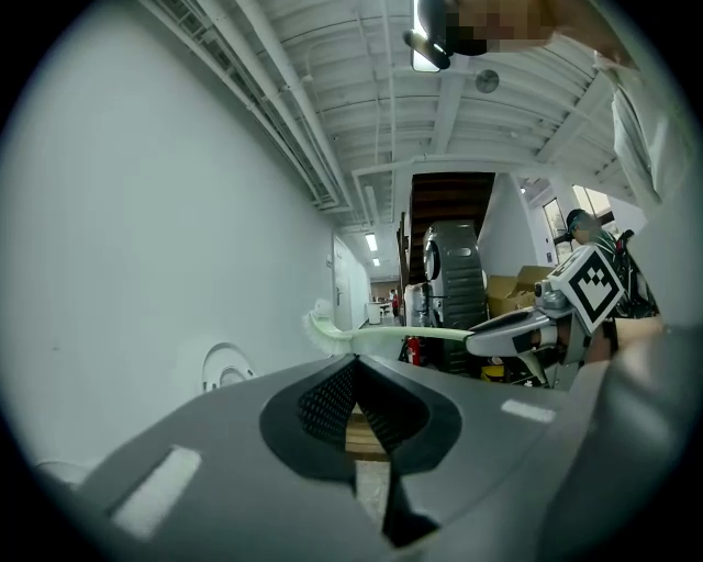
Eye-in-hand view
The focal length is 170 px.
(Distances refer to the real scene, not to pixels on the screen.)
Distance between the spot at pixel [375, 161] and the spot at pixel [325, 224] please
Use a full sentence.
The Euclidean distance from the spot at pixel [375, 161] to the spot at pixel [325, 224] measures 111.3 centimetres.
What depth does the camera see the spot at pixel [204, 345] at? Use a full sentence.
The estimated depth of the spot at pixel [204, 345] from the camera is 59.2 centimetres.
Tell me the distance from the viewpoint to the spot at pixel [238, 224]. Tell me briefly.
The spot at pixel [238, 224] sits 87.4 centimetres from the camera.
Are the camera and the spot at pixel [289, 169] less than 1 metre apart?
No
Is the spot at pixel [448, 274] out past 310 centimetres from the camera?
No
